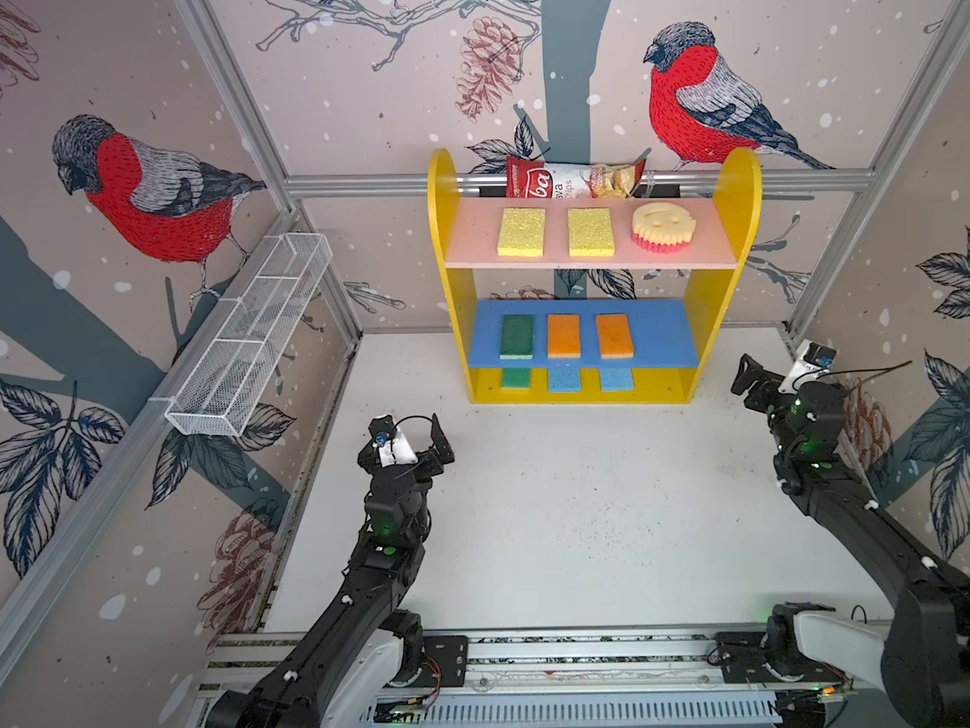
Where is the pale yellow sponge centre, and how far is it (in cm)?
(564, 329), 101.5 cm
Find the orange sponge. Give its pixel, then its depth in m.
(615, 339), 0.998 m
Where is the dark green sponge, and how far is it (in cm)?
(516, 330), 100.5 cm
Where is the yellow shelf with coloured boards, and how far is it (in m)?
(555, 321), 1.025 m
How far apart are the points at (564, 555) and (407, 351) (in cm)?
67.0
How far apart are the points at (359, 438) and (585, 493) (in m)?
0.517
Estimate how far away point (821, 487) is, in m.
0.594
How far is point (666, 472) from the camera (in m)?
0.967
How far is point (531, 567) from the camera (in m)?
0.841
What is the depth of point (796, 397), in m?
0.645
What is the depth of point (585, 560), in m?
0.854
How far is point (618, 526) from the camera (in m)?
0.893
